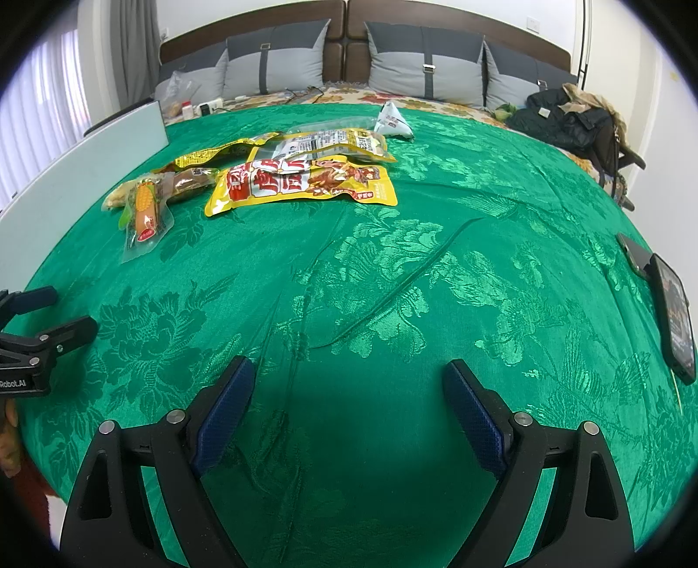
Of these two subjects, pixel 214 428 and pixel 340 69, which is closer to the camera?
pixel 214 428

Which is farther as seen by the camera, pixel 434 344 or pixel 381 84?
pixel 381 84

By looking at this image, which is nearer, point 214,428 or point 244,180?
point 214,428

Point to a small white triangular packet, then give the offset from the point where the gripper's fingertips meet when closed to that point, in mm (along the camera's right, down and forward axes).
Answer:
[393, 120], offset (62, -256, 170)

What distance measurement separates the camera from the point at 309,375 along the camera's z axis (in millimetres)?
117

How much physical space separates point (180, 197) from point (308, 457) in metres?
0.244

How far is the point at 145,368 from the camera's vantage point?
0.113 meters

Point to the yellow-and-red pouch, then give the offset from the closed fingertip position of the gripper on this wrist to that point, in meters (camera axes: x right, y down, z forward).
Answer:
(306,184), offset (-0.033, -0.121, 0.076)

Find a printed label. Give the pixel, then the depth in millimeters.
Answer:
[332,142], 243 millimeters

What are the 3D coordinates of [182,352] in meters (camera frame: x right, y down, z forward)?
(-0.086, 0.034, 0.122)

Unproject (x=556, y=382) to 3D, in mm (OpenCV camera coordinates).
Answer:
(114, 50, 106)

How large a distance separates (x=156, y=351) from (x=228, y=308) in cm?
5.1

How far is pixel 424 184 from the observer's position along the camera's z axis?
0.230m

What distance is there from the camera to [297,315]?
0.454 ft

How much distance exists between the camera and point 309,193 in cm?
20.5

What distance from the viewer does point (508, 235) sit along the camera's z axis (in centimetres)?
18.4

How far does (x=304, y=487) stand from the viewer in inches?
3.32

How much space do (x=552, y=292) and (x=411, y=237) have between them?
0.110 m

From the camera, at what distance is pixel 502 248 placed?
173mm

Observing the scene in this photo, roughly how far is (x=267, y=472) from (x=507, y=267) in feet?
0.602

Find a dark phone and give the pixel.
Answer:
(674, 315)
